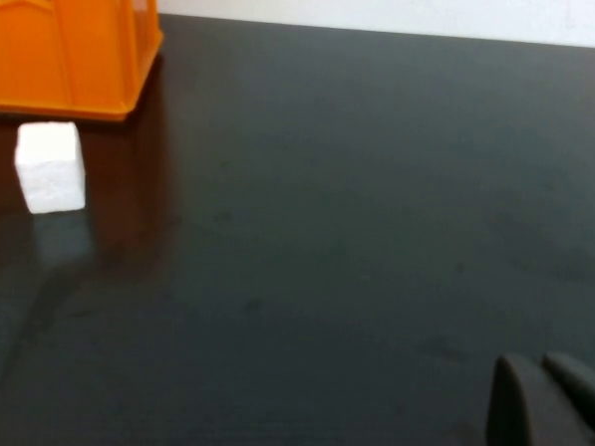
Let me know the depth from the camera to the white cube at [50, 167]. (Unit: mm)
Around 304 millimetres.
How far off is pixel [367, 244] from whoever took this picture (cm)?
Maybe 32.3 centimetres.
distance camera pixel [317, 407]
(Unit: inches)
Somewhere near 9.5 inches.
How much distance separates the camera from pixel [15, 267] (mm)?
Pixel [15, 267] sits about 285 millimetres away.
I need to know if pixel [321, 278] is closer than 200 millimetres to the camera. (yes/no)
No
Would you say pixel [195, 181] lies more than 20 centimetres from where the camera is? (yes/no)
Yes
